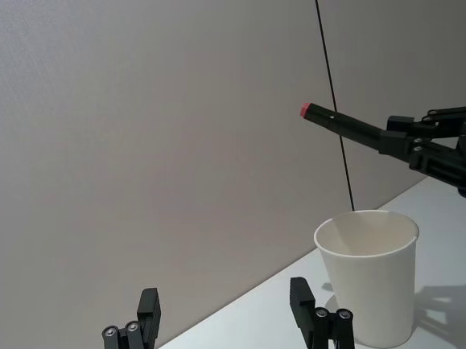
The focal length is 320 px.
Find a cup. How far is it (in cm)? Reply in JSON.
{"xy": [367, 248], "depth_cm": 33.7}
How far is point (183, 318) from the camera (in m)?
0.406
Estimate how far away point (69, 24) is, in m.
0.306
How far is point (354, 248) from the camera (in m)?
0.341
